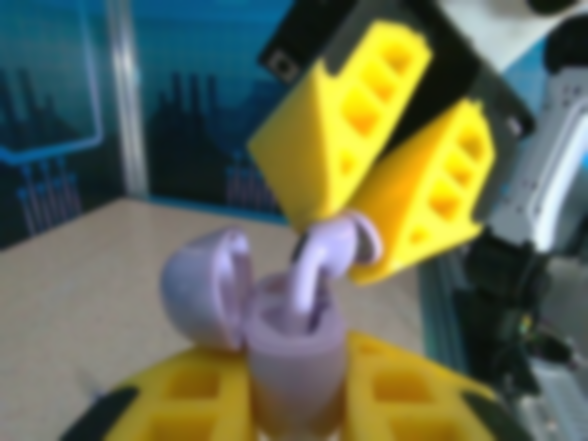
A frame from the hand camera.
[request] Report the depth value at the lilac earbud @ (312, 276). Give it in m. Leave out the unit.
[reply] 0.072
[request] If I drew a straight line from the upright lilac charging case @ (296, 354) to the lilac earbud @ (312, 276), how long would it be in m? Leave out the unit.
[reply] 0.016
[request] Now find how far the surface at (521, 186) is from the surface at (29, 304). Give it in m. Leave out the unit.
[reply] 0.645
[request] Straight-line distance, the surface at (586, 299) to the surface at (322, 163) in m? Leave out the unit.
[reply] 0.720
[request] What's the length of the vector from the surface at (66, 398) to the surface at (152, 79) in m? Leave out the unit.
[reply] 0.685
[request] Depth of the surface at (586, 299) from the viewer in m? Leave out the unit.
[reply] 0.593
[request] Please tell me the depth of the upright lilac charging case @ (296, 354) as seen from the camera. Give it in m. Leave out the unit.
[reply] 0.061
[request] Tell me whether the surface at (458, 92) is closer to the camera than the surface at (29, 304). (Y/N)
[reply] Y.
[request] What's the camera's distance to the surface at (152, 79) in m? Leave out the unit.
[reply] 0.814
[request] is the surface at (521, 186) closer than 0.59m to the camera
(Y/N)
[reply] Y.
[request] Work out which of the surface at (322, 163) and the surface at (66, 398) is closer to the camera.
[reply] surface at (322, 163)
